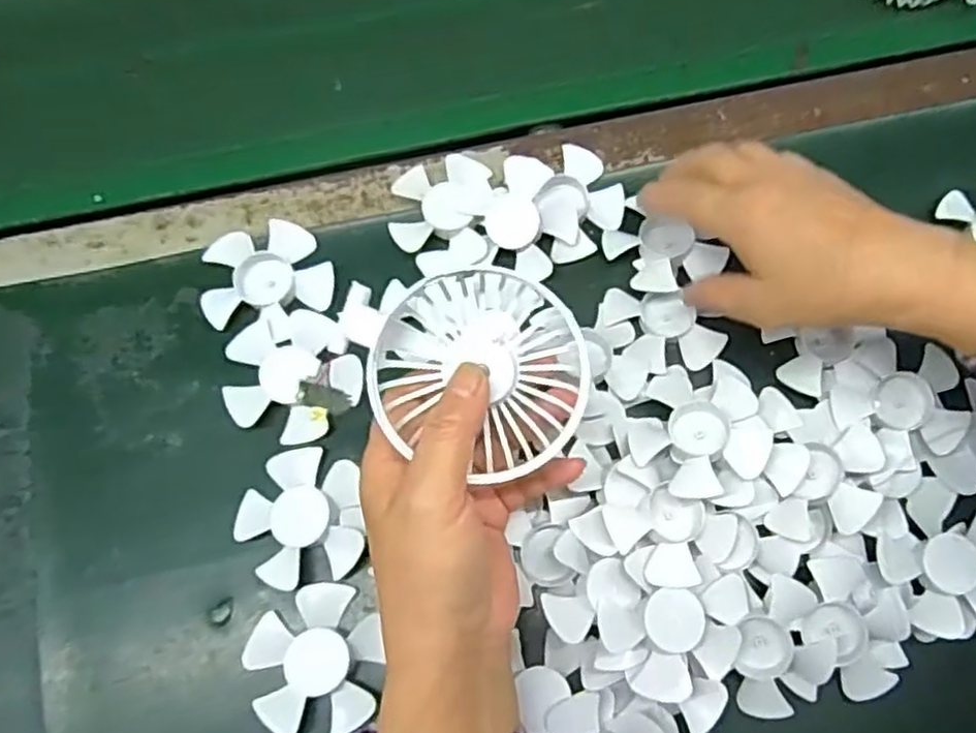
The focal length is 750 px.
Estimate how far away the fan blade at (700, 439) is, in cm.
40.4
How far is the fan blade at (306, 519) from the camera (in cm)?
39.7
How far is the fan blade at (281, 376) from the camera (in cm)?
41.6
